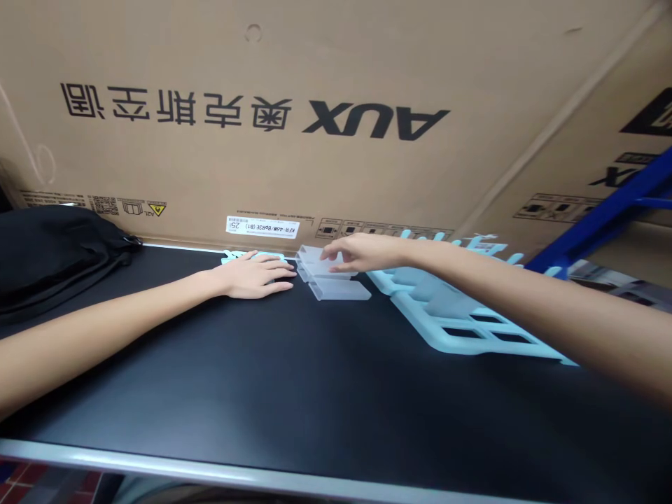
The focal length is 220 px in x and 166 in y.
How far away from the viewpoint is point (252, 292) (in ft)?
0.990

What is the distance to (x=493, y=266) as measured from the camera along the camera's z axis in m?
0.282

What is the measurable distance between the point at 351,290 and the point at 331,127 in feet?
1.091

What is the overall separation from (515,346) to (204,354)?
369 millimetres

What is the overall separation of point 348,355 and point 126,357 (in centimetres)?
25.1

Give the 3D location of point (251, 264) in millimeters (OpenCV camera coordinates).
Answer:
(-133, 27, 347)

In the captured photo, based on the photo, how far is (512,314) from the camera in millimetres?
274

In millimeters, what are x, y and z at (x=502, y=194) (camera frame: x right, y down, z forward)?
(254, -128, 514)

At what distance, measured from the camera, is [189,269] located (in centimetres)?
38.8

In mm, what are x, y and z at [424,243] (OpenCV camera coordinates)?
(93, -13, 321)

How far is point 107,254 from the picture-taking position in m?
0.275

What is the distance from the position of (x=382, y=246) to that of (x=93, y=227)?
0.475 meters

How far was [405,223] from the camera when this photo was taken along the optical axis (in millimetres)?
510

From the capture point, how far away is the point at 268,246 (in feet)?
1.580

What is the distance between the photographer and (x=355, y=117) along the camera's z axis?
1.198 feet

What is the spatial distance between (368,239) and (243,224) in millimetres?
228

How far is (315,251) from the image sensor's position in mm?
446
